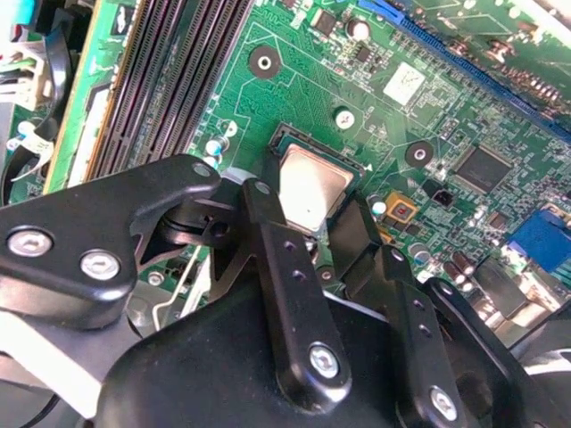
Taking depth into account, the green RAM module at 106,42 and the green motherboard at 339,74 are 80 millimetres apart.
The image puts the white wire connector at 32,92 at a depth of 115 millimetres.
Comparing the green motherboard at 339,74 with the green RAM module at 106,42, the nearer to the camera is the green RAM module.
